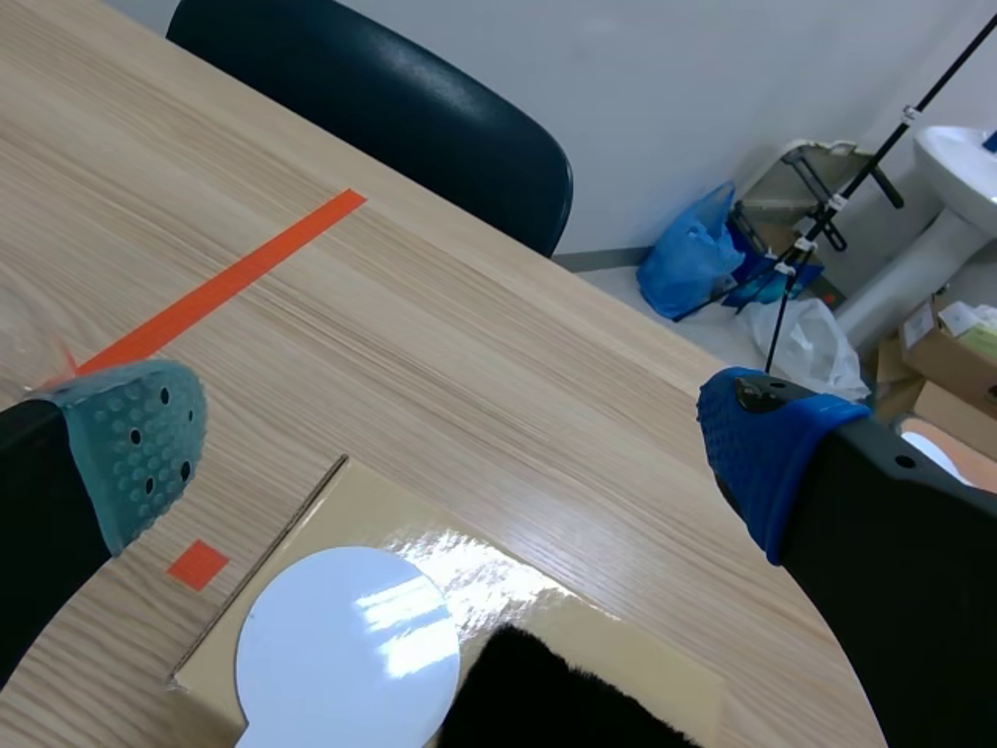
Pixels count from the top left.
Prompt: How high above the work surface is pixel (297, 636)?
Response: 10.5 cm

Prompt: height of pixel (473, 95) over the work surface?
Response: 6.5 cm

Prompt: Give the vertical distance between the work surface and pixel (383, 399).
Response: 0.0 cm

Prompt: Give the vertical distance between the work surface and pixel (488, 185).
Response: 1.8 cm

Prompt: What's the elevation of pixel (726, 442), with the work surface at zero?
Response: 24.3 cm

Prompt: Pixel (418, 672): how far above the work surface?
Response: 10.5 cm

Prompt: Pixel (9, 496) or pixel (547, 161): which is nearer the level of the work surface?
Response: pixel (547, 161)

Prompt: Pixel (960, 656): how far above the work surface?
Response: 26.5 cm

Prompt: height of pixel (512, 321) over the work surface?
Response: 0.0 cm

